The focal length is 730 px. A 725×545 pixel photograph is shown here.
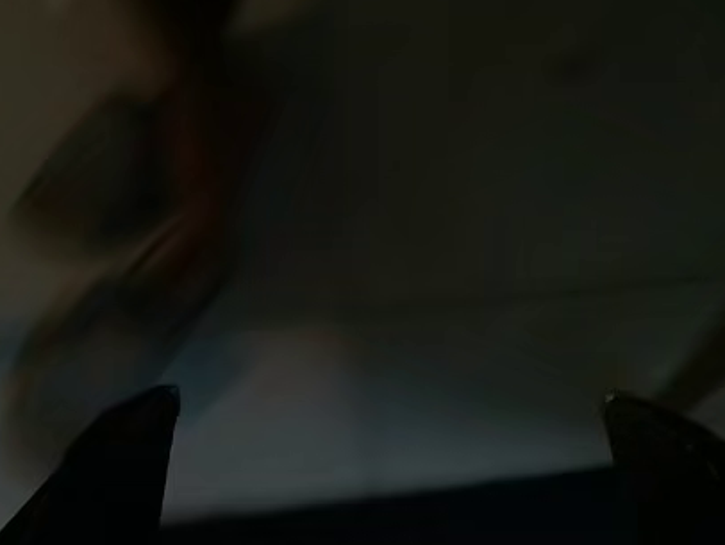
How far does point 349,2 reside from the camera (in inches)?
31.24

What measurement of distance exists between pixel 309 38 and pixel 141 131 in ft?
0.672

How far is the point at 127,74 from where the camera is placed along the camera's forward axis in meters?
0.732

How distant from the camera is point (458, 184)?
0.755m

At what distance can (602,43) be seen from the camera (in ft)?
2.644

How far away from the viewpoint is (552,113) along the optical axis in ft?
2.550

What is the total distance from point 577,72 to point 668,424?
29.67 inches

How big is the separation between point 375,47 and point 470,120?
0.127 meters

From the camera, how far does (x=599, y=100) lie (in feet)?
2.573

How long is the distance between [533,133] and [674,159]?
150mm

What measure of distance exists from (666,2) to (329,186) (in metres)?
0.440

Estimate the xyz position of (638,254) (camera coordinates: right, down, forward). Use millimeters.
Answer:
(278, -18, 744)

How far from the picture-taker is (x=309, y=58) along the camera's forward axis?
773mm

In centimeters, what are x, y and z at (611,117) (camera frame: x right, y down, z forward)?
(26.1, -16.3, 78.0)

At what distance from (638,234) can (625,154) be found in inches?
3.44

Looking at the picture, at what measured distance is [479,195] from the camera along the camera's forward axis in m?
0.753

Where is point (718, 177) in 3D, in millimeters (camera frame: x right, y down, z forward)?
(371, -98, 774)

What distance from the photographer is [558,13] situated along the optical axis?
2.666ft
